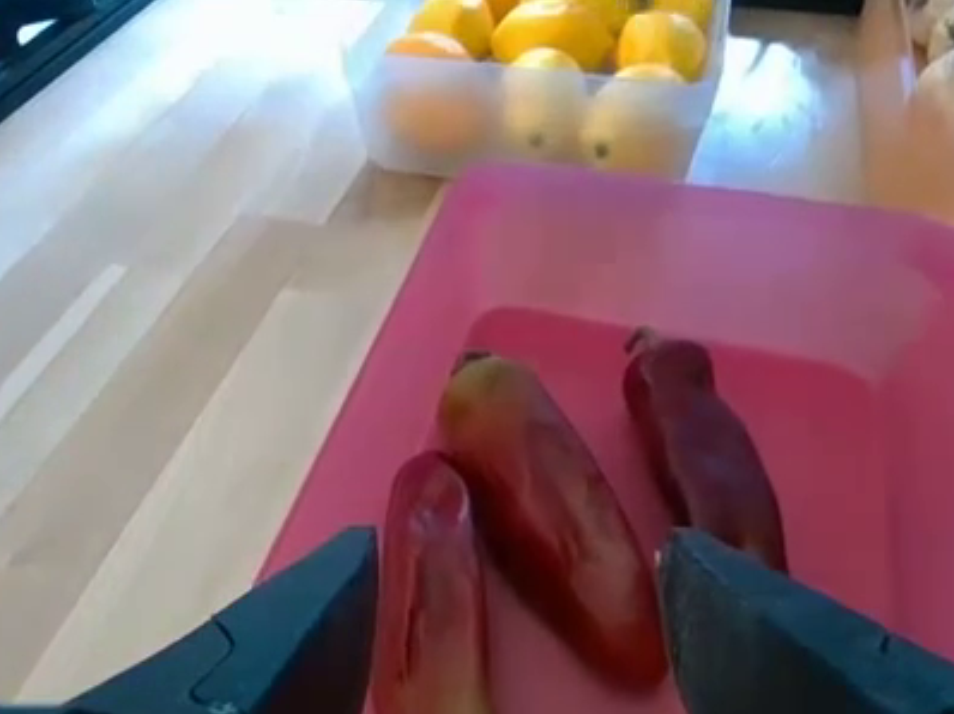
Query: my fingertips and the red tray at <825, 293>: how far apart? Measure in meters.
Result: 0.256 m
